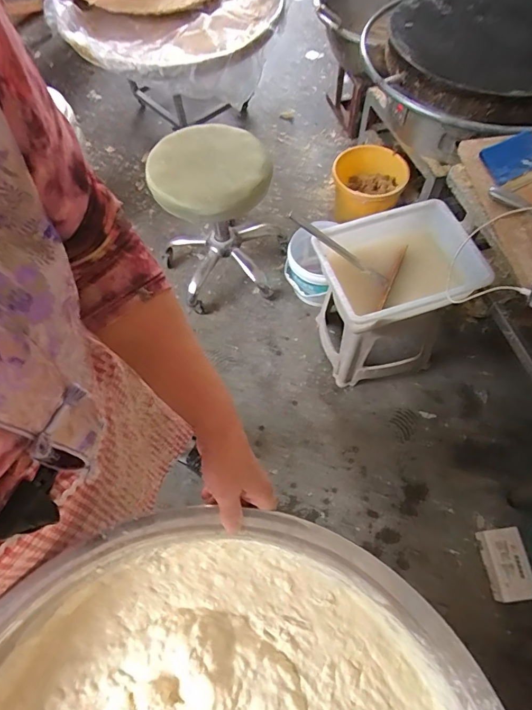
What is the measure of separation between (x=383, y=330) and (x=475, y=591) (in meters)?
0.67

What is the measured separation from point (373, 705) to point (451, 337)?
3.533 feet

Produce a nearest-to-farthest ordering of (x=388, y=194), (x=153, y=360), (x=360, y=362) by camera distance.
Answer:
1. (x=153, y=360)
2. (x=360, y=362)
3. (x=388, y=194)

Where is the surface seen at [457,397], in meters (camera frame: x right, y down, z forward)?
(0.561, 0.126, 1.216)

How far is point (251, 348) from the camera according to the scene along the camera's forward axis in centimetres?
138.1

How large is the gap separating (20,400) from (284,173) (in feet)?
5.83

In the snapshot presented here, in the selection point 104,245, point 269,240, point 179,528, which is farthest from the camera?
point 269,240

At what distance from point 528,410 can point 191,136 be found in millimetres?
1222

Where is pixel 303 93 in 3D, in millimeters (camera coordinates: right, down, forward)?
(182, -1263, 2045)

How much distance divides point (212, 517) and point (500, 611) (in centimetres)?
91.7

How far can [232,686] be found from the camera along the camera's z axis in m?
0.42

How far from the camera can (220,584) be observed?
0.48 metres

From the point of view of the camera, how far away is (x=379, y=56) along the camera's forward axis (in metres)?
1.39

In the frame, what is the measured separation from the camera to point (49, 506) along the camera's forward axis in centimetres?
33.8

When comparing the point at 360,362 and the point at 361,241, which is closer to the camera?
the point at 361,241

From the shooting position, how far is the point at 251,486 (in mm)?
411

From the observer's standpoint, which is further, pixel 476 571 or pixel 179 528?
pixel 476 571

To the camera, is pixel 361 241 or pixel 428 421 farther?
pixel 428 421

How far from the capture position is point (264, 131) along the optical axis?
77.25 inches

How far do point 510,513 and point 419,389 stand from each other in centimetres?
39.0

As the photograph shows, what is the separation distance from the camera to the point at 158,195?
1152mm

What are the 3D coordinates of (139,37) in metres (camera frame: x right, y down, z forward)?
(-0.475, -1.193, 1.611)

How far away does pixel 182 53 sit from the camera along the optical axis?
4.995 feet
